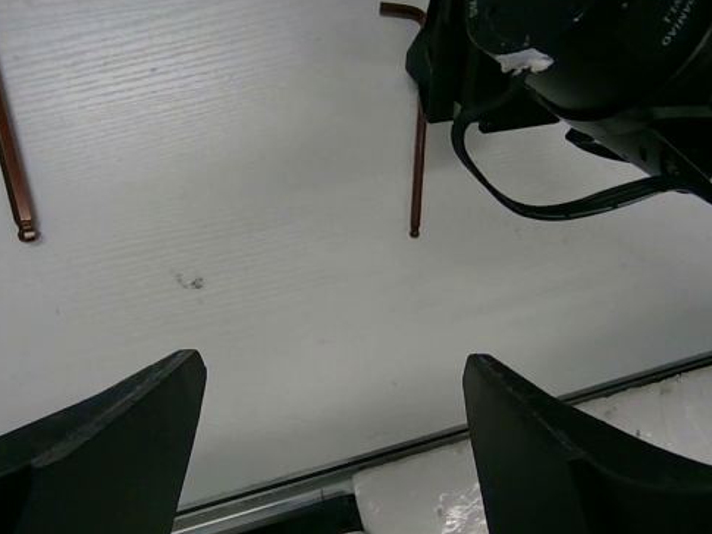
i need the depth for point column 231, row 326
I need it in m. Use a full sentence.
The distance between the lens and point column 231, row 326 is 0.361 m.
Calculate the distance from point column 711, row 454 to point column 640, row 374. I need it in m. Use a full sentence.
The distance of point column 711, row 454 from point column 640, row 374 is about 0.086 m.
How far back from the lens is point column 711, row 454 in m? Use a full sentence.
From the lens, point column 711, row 454 is about 0.421 m away.
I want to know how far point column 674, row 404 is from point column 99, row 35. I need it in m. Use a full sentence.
The actual distance between point column 674, row 404 and point column 99, row 35 is close to 0.458 m.
